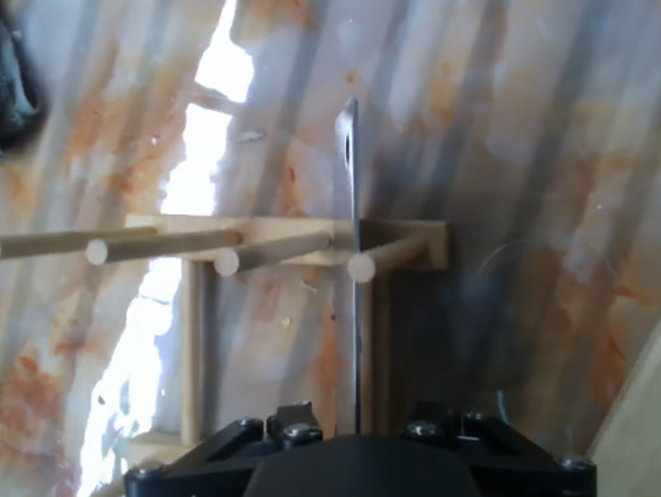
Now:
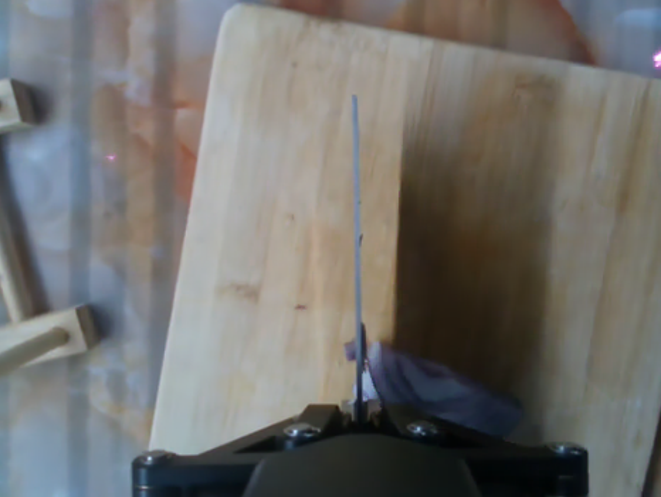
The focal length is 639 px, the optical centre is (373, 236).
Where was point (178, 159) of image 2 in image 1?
[599, 351]
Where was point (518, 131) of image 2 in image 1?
out of view
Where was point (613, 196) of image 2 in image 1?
out of view
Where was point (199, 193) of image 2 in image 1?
[630, 413]
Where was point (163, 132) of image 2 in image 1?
[592, 317]
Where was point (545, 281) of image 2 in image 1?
out of view
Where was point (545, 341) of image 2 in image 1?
out of view
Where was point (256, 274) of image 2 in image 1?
out of view
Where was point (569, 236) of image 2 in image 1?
out of view
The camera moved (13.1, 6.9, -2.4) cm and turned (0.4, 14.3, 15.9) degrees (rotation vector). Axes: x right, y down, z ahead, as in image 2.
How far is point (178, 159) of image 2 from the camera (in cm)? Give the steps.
Same point in image 1: (599, 351)
Lens distortion: small
Corrected for the turn = (599, 351) rotated by (-0.4, -14.3, -15.9) degrees = (455, 307)
Parallax in x = 455 - 178 = 277 px
Pixels from centre = 455 - 373 = 82 px
Depth = (focal length * move right - pixels from centre * move ahead) / parallax = (639 * 13.1 - 82 * (-2.4)) / 277 = (8370.9 - (-196.8)) / 277 = 8567.7 / 277 = 30.9 cm
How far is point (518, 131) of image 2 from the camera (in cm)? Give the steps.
Same point in image 1: out of view, so can't triangulate
Depth: about 29.6 cm
